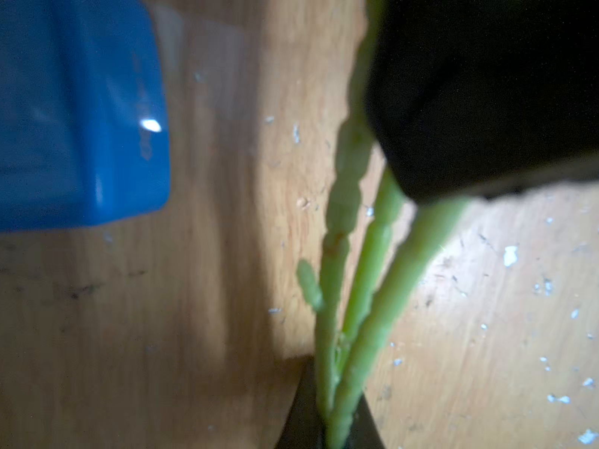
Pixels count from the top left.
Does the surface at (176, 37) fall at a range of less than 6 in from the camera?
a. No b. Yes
b
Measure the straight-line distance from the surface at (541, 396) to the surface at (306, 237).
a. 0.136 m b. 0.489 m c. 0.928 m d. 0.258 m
a
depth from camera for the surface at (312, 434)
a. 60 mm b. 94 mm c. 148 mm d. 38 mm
a
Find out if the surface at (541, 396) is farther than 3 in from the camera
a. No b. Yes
b
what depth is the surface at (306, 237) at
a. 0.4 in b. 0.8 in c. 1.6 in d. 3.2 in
d
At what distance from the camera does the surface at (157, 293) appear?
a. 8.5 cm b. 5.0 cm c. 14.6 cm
a
